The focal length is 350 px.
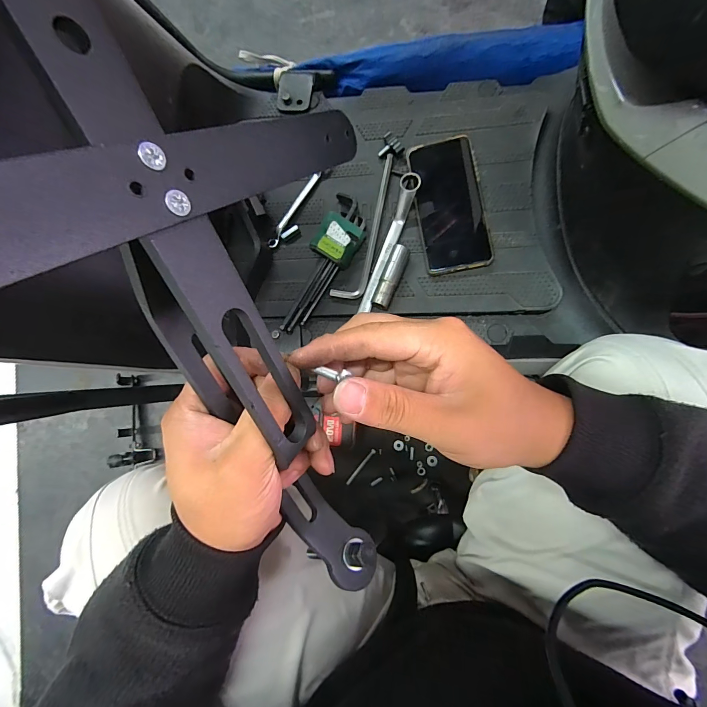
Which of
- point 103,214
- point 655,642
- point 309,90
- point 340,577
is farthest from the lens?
point 309,90

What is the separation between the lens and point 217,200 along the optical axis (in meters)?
0.156

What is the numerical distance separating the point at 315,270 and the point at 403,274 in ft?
0.367

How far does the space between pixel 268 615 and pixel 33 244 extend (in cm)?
33.0

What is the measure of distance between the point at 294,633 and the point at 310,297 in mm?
348

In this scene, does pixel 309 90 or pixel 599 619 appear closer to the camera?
pixel 599 619

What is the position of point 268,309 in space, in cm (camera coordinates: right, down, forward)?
(-11.0, -5.7, 45.7)

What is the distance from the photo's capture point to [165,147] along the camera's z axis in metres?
0.138

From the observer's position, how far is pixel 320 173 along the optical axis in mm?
473

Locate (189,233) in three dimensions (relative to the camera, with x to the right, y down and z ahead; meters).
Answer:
(-0.071, -0.052, 0.152)

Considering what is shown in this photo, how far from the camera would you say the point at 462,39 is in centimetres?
49.1

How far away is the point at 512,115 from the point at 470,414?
0.443 m

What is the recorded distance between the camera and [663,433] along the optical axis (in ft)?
0.667

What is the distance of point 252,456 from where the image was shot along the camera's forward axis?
18.6 cm

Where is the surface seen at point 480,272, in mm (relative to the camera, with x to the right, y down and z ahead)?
(153, -97, 425)

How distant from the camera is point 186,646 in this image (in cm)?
20.2

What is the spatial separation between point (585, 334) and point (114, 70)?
0.455 metres

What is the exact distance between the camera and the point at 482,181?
17.28 inches

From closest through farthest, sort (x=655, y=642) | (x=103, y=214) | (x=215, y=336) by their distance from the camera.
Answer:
(x=103, y=214)
(x=215, y=336)
(x=655, y=642)

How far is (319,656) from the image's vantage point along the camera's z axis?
0.326 metres

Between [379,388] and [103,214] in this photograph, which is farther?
[379,388]

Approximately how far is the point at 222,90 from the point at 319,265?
0.853 feet
